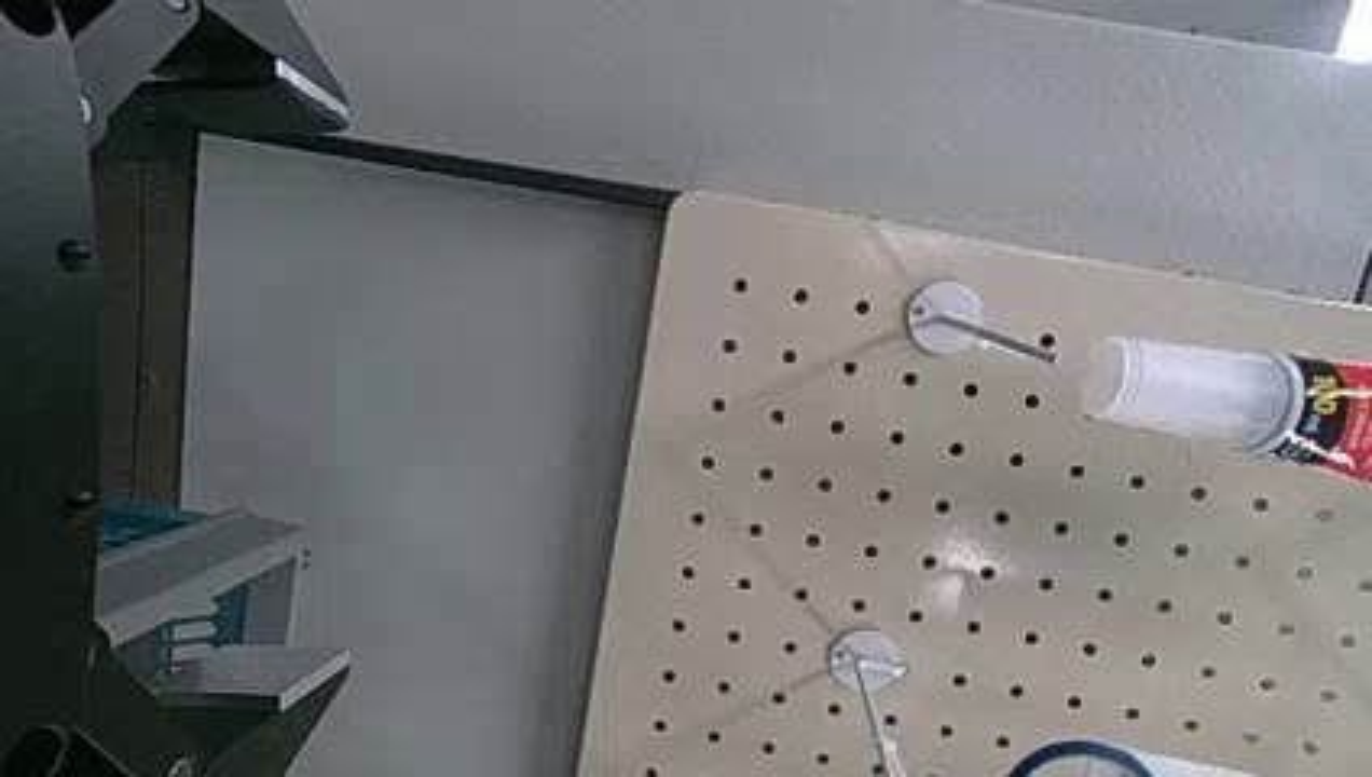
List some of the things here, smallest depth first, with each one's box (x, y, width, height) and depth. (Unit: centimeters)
white pegboard hook: [906, 282, 152, 84]; 32.4 cm
beige pegboard: [579, 194, 793, 583]; 34.2 cm

